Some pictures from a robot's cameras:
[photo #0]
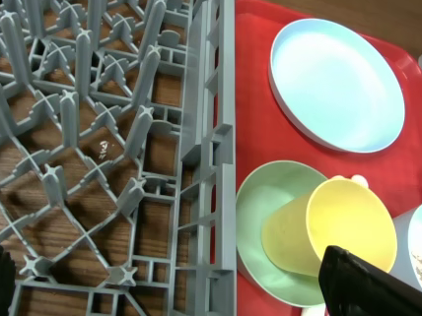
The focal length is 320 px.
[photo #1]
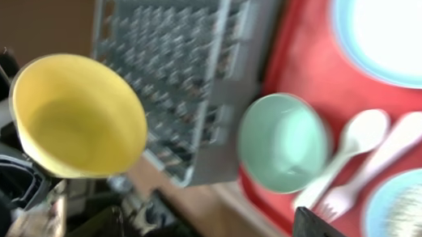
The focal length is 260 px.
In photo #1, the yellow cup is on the left.
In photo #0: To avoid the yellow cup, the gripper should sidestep left.
